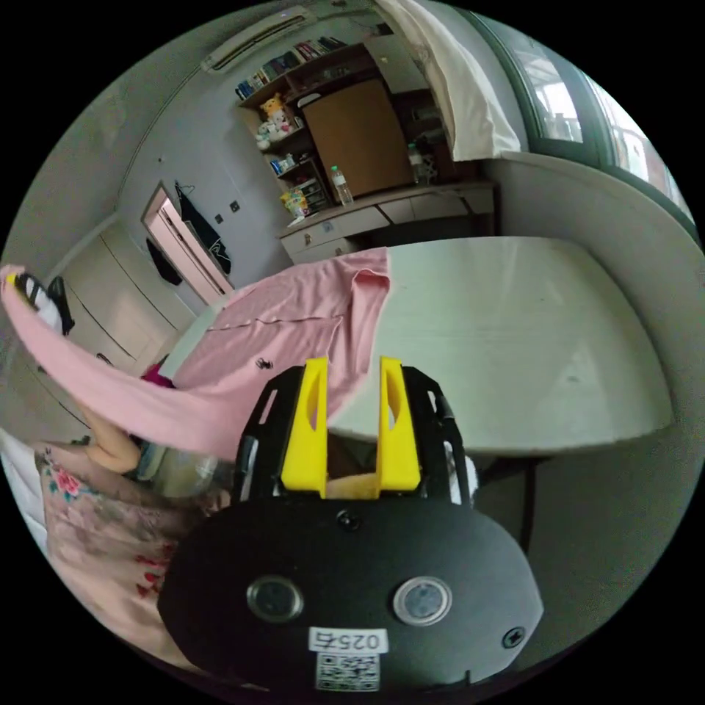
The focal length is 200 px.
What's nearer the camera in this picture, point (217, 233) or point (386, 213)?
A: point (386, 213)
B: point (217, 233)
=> A
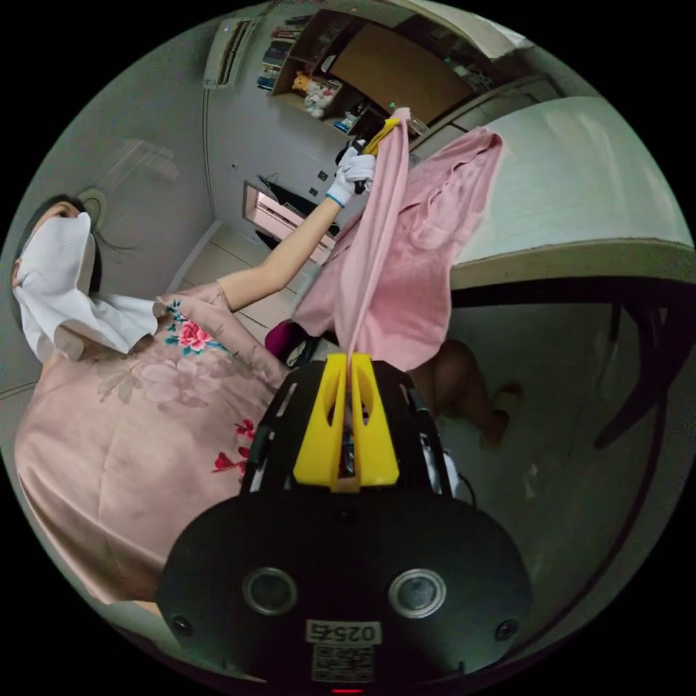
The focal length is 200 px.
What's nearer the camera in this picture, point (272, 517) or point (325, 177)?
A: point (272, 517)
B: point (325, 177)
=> A
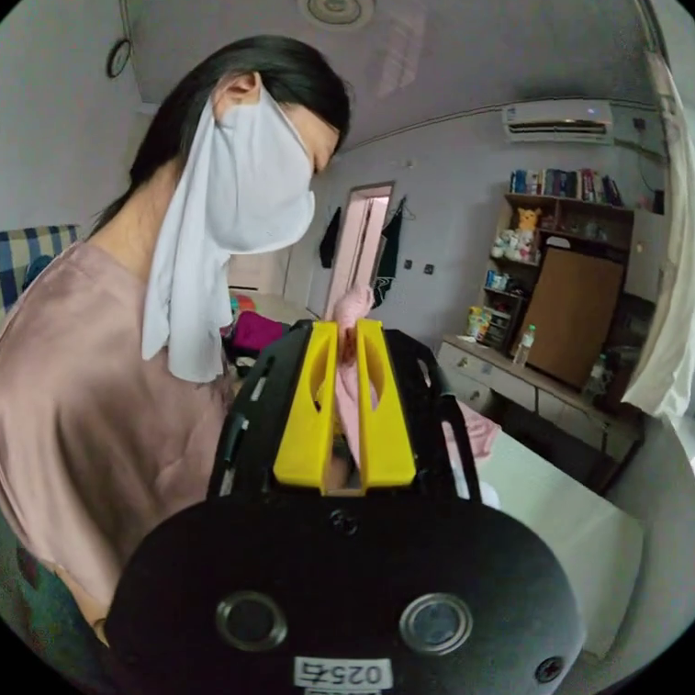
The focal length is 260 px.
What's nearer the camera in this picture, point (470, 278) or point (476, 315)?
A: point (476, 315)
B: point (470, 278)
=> A
